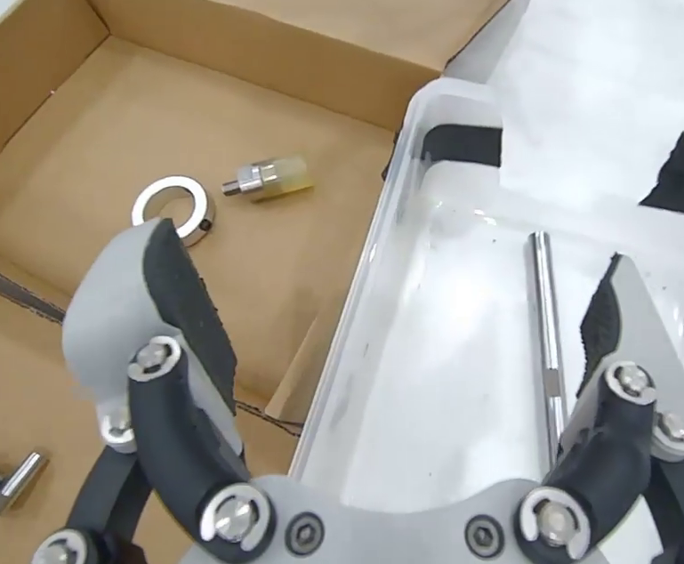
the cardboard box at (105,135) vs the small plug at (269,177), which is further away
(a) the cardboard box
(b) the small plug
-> (a) the cardboard box
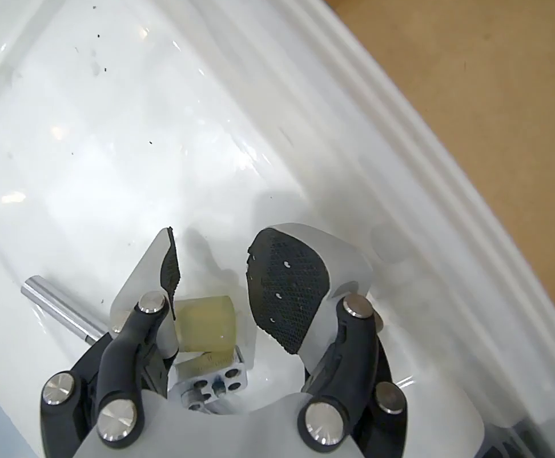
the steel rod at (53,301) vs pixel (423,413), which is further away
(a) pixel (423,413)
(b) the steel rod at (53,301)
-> (b) the steel rod at (53,301)
